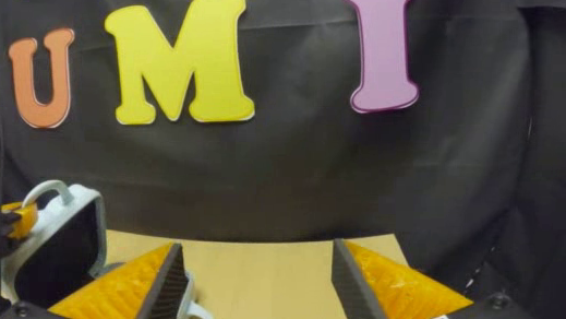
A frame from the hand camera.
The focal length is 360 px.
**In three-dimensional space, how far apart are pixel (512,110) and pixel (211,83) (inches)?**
Around 29.2 in.

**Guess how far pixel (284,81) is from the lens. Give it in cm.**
Around 73.2 cm.

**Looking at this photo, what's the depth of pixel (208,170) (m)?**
Around 0.822 m.

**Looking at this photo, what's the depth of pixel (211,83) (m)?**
Around 0.744 m.

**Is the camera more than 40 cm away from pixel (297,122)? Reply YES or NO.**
YES.

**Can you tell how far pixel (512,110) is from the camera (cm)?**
Around 77.0 cm.

